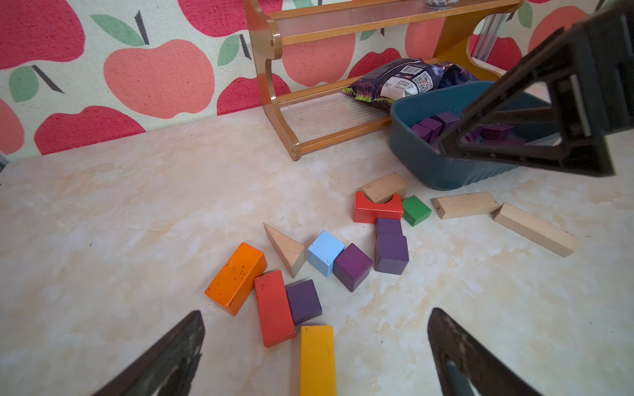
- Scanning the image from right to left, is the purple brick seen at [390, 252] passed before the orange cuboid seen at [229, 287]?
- Yes
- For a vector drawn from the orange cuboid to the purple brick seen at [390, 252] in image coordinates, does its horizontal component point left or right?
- Right
